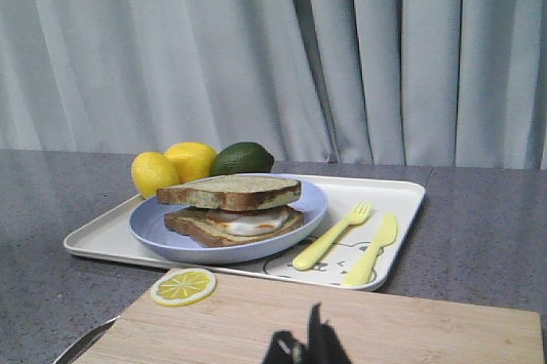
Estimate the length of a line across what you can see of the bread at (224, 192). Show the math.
Physical size ≈ 16.2 cm
Edges: (157, 192), (300, 192)
Size in pixels = 300 − 157 = 143 px
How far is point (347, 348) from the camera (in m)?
0.365
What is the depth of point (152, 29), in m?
0.811
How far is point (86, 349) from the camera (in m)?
0.404
